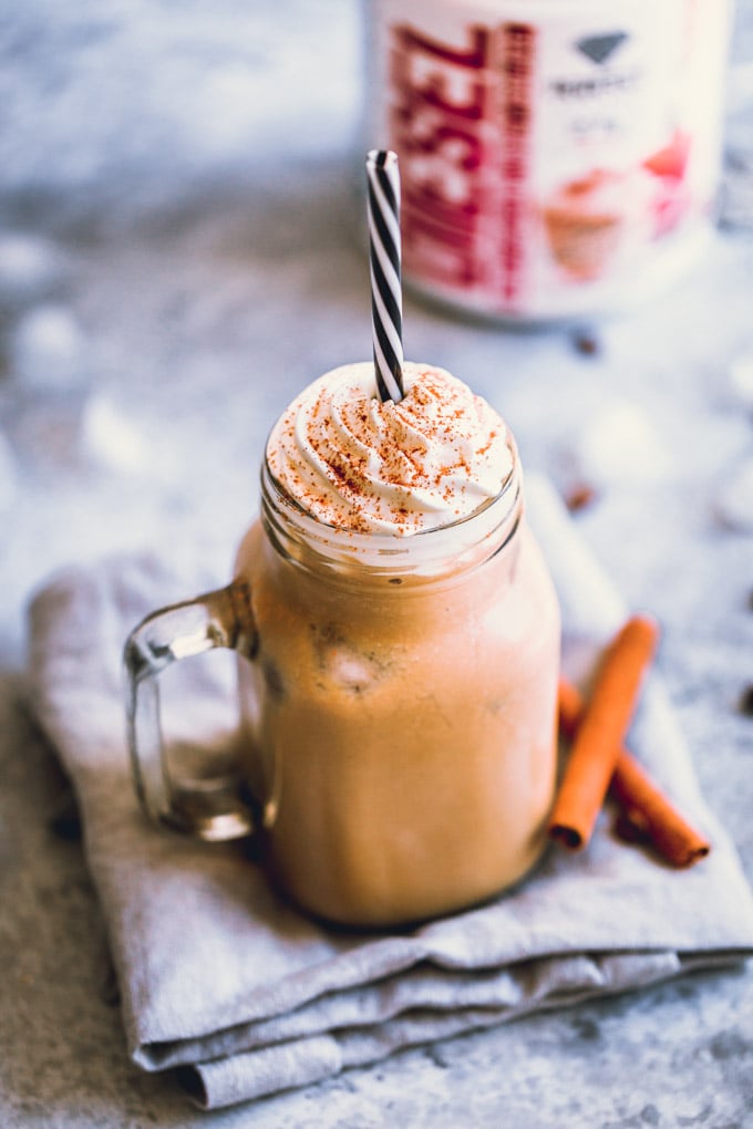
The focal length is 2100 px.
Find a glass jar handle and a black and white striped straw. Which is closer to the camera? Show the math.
Glass jar handle: at (146, 723), depth: about 58.8 cm
Black and white striped straw: at (387, 271), depth: about 52.0 cm
Depths: 52.0 < 58.8
Answer: black and white striped straw
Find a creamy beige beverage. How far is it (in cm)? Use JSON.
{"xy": [398, 653], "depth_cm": 54.0}
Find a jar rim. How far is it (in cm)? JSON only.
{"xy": [394, 546], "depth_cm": 51.7}
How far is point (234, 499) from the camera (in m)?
0.78
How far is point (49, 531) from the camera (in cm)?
76.1
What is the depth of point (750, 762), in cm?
66.4
